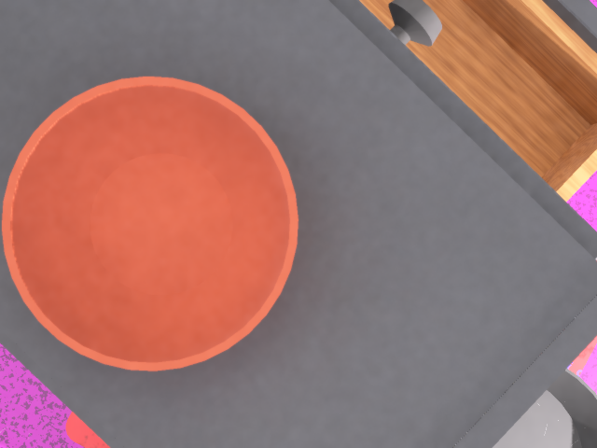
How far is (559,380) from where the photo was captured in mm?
894

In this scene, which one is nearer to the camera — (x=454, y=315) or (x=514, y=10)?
(x=454, y=315)

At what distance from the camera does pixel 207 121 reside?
358mm

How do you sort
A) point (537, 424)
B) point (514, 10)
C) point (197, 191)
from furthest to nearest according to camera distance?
point (537, 424) > point (514, 10) > point (197, 191)

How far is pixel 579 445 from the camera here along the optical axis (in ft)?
3.01

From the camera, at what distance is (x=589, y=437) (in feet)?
2.98

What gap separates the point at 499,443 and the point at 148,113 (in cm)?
66.5

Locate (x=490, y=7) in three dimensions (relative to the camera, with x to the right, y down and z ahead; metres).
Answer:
(0.115, -0.130, 0.561)

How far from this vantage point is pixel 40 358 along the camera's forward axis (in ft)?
1.22

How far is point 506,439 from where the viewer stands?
91.7 centimetres

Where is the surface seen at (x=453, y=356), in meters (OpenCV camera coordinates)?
(0.062, 0.053, 0.376)

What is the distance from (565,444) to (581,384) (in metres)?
0.08

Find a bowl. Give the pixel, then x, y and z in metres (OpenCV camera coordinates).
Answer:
(149,223), at (-0.058, 0.000, 0.370)

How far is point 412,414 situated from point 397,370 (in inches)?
0.75

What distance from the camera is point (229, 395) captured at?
1.228 ft

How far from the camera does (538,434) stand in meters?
0.92

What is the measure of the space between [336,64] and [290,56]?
19 mm
